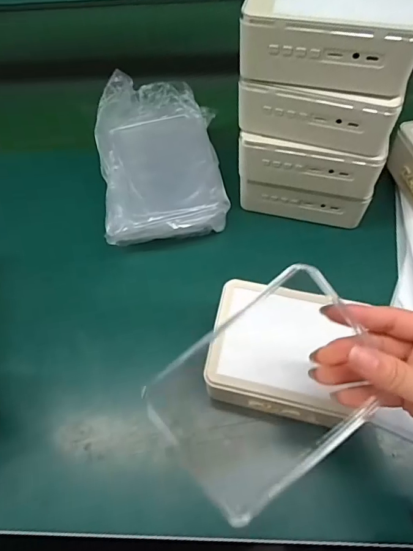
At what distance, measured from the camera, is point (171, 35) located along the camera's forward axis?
0.855 metres

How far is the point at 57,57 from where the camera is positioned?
0.841 metres

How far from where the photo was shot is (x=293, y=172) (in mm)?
441

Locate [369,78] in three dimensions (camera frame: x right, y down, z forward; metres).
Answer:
(0.133, -0.160, 0.351)

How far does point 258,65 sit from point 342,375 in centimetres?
25.9

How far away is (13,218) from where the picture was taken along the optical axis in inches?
20.69

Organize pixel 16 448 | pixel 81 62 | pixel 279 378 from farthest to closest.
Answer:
1. pixel 81 62
2. pixel 16 448
3. pixel 279 378

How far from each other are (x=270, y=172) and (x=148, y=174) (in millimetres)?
134

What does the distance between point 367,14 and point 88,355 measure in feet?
1.257

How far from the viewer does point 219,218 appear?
48.0 cm

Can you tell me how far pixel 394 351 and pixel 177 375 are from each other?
194mm

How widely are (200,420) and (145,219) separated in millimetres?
208

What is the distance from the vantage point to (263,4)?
33.5 cm

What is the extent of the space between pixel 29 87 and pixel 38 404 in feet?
2.066

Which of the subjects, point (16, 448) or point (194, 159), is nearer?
point (16, 448)

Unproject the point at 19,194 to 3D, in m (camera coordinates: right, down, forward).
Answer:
(-0.238, -0.103, 0.538)

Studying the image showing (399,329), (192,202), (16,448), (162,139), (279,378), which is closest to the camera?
(399,329)

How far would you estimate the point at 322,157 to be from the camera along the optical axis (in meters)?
0.419

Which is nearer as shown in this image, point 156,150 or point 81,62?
point 156,150

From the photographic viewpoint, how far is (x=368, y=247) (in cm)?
49.4

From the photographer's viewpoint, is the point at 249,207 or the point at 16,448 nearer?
the point at 16,448

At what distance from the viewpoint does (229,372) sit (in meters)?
0.368

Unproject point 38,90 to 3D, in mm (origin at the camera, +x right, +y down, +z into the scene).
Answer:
(-317, -351, 793)
